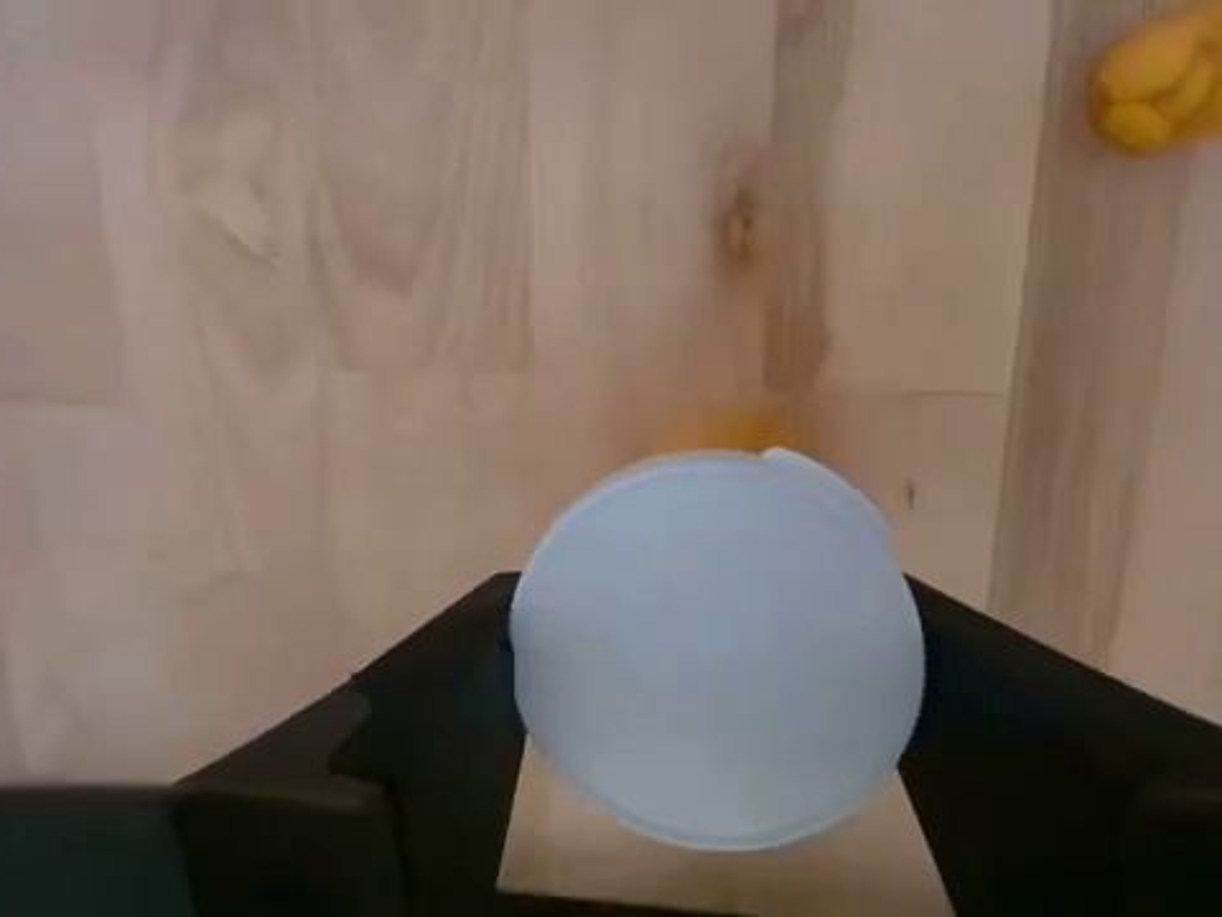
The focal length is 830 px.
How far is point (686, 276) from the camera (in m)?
0.163
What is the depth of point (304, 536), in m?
0.187
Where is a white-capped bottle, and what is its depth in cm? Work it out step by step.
Pixel: (716, 645)
Edges: (695, 449), (738, 849)
Apparent size = sqrt((738 - 695)^2 + (849 - 449)^2) = 402 px
True size: about 4.5 cm
Depth = focal length * true size / apparent size = 830 * 4.5 / 402 = 9.3 cm
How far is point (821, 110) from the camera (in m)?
0.153
